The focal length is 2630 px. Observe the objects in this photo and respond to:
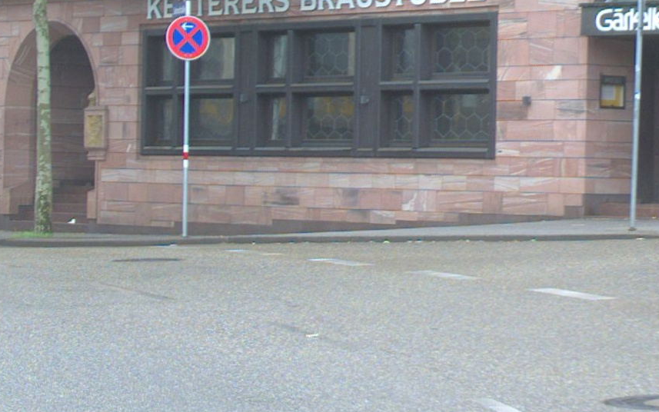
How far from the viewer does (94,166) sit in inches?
1992

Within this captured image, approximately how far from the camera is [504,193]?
129ft

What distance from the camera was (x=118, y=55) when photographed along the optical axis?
156 ft

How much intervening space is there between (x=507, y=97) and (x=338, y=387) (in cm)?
2474

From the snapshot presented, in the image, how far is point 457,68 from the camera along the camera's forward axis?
40803mm

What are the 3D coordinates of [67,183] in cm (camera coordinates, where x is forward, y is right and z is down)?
(4153, -410, -36)

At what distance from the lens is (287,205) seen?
143 feet

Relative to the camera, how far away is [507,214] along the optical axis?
39.4 m

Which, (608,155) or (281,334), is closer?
(281,334)

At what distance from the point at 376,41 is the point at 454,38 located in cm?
182

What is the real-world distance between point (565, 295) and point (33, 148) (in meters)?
27.9

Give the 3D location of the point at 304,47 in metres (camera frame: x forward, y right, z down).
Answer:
(43.91, -0.41, -2.63)

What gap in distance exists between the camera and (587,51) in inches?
1496

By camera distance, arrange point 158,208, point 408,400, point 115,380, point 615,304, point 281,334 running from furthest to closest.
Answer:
point 158,208 → point 615,304 → point 281,334 → point 115,380 → point 408,400

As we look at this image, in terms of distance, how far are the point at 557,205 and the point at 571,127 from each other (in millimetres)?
1173

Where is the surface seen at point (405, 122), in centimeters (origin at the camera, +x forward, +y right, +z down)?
(4136, 120, -130)

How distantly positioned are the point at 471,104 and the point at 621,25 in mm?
4071

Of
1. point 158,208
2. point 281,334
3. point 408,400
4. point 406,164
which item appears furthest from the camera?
point 158,208

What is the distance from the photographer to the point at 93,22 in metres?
48.3

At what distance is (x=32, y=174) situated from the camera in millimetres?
49998

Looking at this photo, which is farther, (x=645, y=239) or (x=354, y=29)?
(x=354, y=29)

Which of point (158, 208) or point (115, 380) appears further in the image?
point (158, 208)

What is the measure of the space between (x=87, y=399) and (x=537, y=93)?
80.6 feet
